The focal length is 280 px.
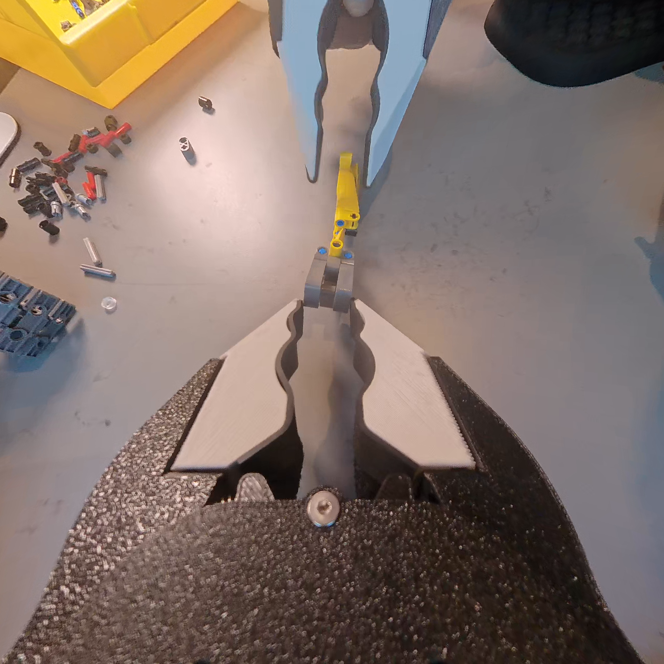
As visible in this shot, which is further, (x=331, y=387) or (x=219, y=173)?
(x=219, y=173)

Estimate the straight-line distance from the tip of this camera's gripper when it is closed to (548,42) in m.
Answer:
0.287

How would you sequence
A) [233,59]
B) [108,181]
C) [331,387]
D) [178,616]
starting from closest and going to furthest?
[178,616] → [331,387] → [108,181] → [233,59]

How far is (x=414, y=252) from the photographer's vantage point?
0.189m

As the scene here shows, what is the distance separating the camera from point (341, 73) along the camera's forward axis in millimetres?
250

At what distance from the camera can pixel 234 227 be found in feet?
0.663

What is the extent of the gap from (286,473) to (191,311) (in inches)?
4.61

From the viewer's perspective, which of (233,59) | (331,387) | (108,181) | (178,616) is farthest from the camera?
(233,59)

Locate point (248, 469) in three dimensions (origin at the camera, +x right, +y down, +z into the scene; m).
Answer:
(-0.019, 0.031, 0.064)

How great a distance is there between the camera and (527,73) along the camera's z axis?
236 mm

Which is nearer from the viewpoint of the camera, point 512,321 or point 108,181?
point 512,321

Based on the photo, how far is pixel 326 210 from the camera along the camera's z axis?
20.4 cm

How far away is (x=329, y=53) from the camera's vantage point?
0.851 feet

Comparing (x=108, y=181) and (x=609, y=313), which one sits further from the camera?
(x=108, y=181)

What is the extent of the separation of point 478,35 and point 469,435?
1.209ft

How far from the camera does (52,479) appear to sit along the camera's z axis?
15.3 cm

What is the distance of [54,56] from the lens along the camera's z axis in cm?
21.2

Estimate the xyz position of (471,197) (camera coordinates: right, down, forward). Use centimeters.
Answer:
(10.1, -9.7, 20.1)

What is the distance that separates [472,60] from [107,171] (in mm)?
326

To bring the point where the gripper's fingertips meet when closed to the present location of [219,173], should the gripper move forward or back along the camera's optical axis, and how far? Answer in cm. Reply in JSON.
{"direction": "forward", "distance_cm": 6.6}

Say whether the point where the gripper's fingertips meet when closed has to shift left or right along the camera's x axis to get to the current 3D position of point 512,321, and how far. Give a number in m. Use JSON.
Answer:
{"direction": "right", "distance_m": 0.110}

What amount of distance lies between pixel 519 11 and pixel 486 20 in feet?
0.095

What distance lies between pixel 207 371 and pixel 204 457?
0.102 ft

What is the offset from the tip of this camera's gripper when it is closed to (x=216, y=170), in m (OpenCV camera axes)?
(-0.091, -0.113, 0.068)

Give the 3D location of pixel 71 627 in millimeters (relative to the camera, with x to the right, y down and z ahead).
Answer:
(-38, 43, 40)

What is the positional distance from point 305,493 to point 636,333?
212 mm

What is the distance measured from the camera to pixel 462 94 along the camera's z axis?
0.770 feet
